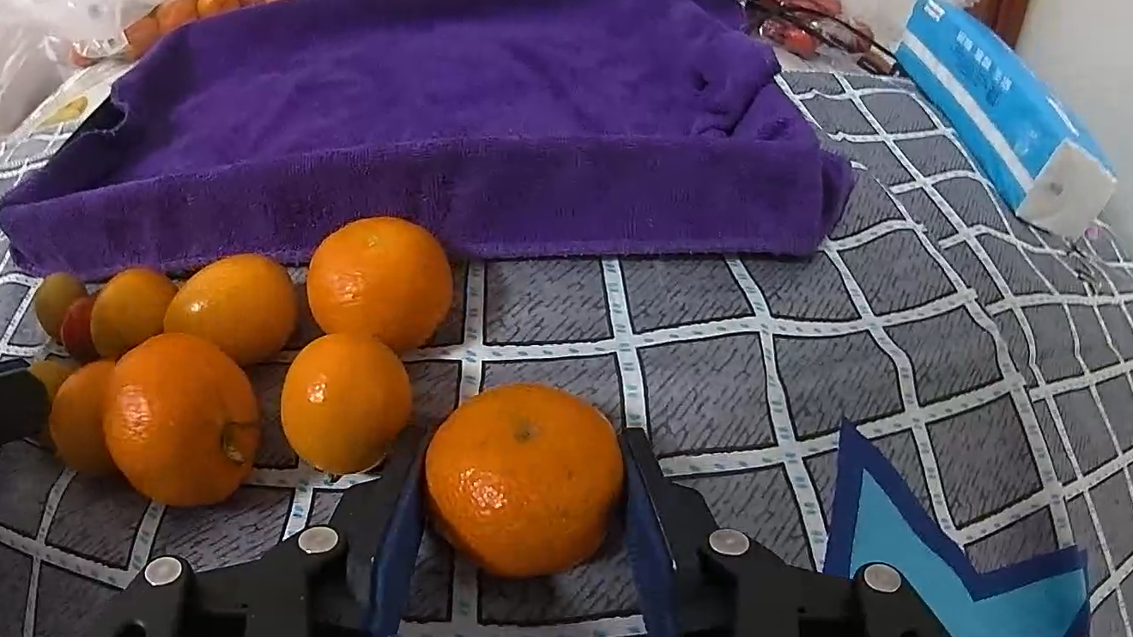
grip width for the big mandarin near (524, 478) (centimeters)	4
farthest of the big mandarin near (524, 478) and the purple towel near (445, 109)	purple towel
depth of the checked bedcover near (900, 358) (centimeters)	13
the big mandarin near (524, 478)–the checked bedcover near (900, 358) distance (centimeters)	12
